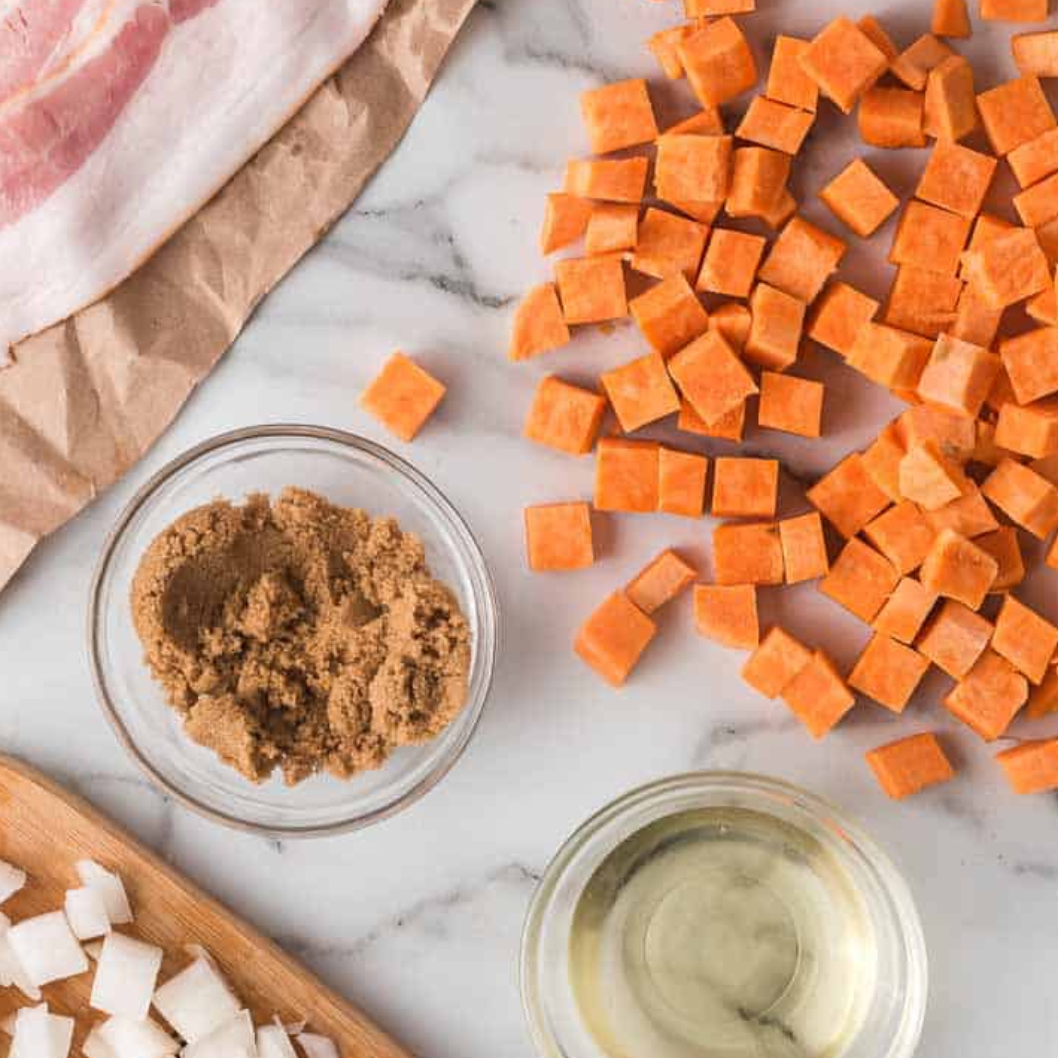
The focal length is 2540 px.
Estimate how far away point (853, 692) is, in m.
0.570
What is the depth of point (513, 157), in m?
0.574
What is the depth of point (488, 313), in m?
0.576
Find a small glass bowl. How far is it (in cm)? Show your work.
Location: (265, 477)
Edges: (239, 826), (319, 429)
Size in pixels = √((319 - 239)² + (826 - 429)²) = 405 px
Actual size ≈ 9.1 cm
Distance from the camera = focal length · actual size / size in pixels = 2540 · 9.1 / 405 = 57.1 cm
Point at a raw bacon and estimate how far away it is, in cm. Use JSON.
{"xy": [215, 3], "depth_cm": 56.9}
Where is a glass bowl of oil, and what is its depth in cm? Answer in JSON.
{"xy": [724, 973], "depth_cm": 56.4}
